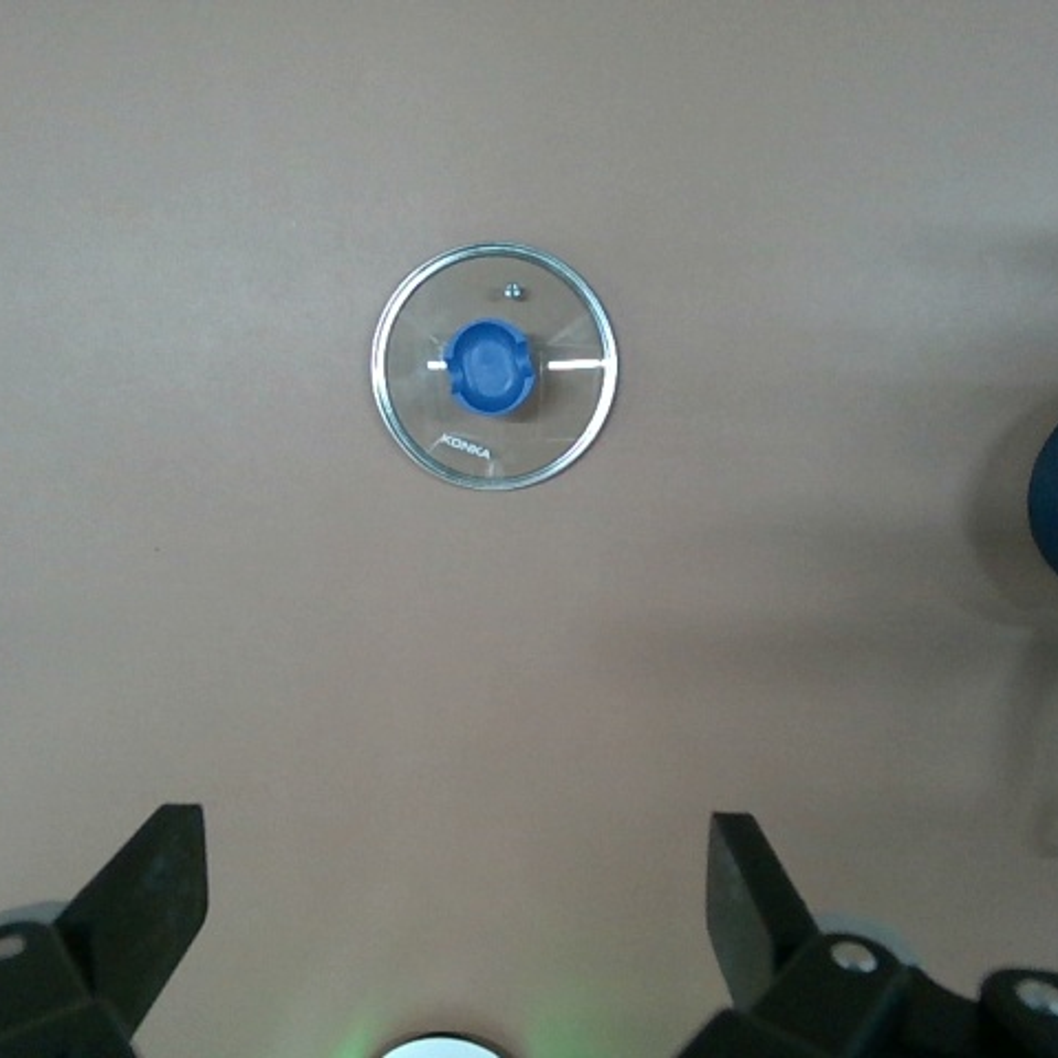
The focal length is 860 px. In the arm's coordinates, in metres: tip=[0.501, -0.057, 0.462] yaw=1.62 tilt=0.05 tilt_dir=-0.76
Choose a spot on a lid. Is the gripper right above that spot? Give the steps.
Lid: at (492, 342)
Where the gripper would land: (522, 544)
Error right in the picture ≈ -0.015 m
Error up in the picture ≈ 0.140 m
Picture right, in the arm's axes = (cos(yaw), sin(yaw)) = (cos(1.62), sin(1.62)) = (-0.049, 0.999)
Picture up, in the arm's axes = (-sin(yaw), cos(yaw)) = (-0.999, -0.049)
Move = error right × picture right + error up × picture up = -0.015 × (-0.049, 0.999) + 0.140 × (-0.999, -0.049) = (-0.139, -0.022) m
New position = tip + move = (0.501, -0.057) + (-0.139, -0.022) = (0.362, -0.079) m
Distance to move = √((-0.139)² + (-0.022)²) = 0.141 m
Lined up (within 0.02 m)? 0.141 ≥ 0.02, so no
